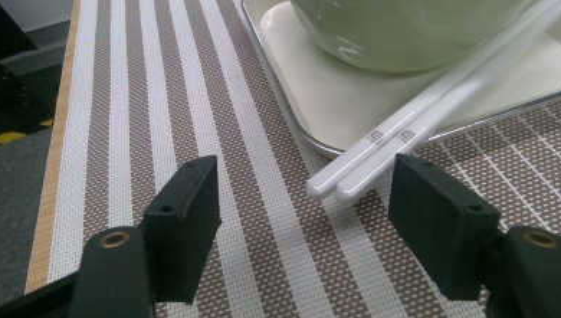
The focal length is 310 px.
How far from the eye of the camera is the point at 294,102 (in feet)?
0.490

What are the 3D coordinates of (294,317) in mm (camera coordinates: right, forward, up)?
(5, 107, -55)

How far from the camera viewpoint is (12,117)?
3.655 feet

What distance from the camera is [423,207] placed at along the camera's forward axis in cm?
8.0

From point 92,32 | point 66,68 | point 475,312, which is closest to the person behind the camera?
point 475,312

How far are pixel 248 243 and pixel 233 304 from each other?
0.023 m

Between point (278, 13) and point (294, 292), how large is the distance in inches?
6.69

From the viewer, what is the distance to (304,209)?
129mm

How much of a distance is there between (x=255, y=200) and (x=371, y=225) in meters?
0.048

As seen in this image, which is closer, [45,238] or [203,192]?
[203,192]

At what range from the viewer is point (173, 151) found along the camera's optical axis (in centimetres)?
15.4

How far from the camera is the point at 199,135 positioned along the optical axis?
0.158 meters

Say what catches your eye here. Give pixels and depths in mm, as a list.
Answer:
- white square plate (328, 95): 157 mm
- striped mat (242, 166): 144 mm
- green bowl (413, 23): 112 mm

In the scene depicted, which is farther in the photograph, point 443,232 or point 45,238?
point 45,238

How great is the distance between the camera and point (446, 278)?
0.072 metres

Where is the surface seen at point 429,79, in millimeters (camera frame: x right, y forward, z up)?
(73, 155, 39)

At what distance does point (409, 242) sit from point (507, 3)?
90 mm

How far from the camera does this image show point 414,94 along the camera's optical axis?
0.152 m
